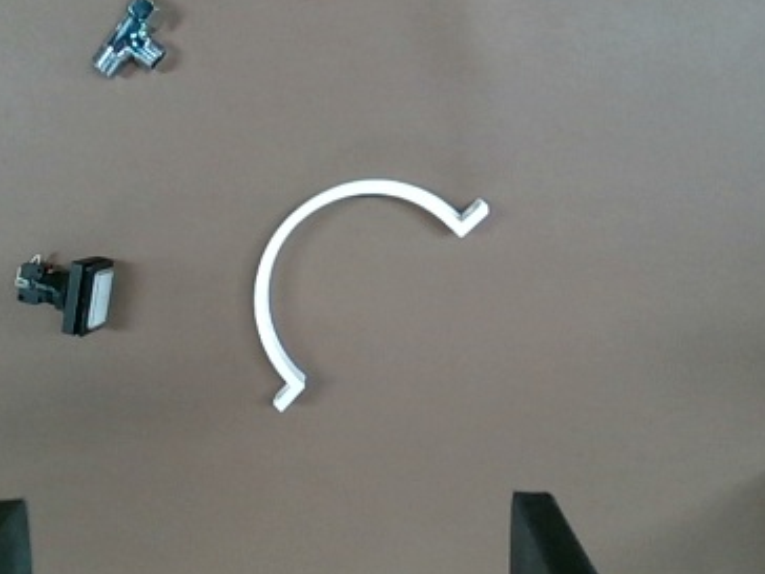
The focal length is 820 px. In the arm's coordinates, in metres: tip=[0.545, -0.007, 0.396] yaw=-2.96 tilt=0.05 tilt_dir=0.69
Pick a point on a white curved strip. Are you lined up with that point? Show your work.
White curved strip: at (373, 186)
Spot straight below the gripper: (338, 228)
Error right in the image ≈ 0.024 m
Error up in the image ≈ 0.030 m
Image right, in the arm's axes = (cos(yaw), sin(yaw)) = (cos(-2.96), sin(-2.96)) = (-0.984, -0.181)
Image up, in the arm's axes = (-sin(yaw), cos(yaw)) = (0.181, -0.984)
Move = error right × image right + error up × image up = 0.024 × (-0.984, -0.181) + 0.030 × (0.181, -0.984) = (-0.018, -0.034) m
Target = tip + move = (0.545, -0.007) + (-0.018, -0.034) = (0.527, -0.041) m
Distance to move = √((-0.018)² + (-0.034)²) = 0.038 m
Lined up (within 0.02 m)? 0.038 ≥ 0.02, so no
